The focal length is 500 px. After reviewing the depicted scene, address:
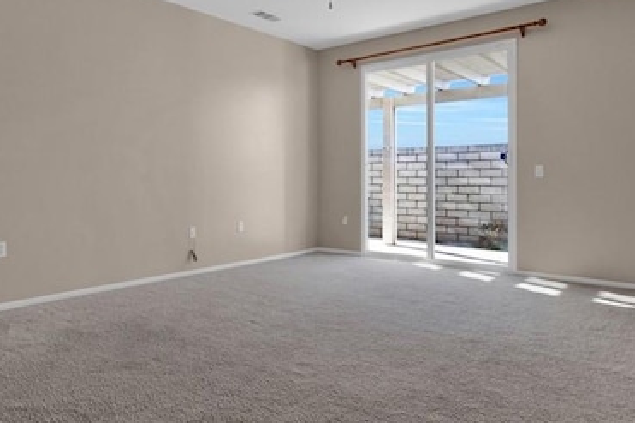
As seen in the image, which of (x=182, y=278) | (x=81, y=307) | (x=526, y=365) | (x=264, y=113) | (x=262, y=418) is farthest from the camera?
(x=264, y=113)

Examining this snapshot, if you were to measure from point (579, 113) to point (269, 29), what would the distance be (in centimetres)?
337

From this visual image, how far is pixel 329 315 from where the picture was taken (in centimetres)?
366

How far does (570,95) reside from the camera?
5.03 meters

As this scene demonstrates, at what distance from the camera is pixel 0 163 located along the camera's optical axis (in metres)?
3.52

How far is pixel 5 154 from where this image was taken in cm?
354

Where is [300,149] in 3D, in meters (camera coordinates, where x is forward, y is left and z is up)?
(6.59, 0.26, 0.82)

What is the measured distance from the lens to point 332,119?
6.73 m

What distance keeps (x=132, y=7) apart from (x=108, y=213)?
1.92 meters

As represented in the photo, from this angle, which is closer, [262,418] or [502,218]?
[262,418]

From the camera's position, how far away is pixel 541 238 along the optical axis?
526cm

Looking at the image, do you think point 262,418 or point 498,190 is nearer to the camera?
point 262,418

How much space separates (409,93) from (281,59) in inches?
67.0

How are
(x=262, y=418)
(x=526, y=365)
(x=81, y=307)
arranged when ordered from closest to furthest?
(x=262, y=418) → (x=526, y=365) → (x=81, y=307)

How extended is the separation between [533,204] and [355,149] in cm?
222

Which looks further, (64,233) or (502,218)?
(502,218)

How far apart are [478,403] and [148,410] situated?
56.1 inches

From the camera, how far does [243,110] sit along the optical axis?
570cm

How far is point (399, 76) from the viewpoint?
6450 millimetres

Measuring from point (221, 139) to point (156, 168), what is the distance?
95cm

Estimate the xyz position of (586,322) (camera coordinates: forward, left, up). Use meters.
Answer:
(3.63, -1.79, -0.74)

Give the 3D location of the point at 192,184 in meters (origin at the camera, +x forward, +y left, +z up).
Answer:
(5.08, 1.32, 0.29)

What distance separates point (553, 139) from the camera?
16.8 feet
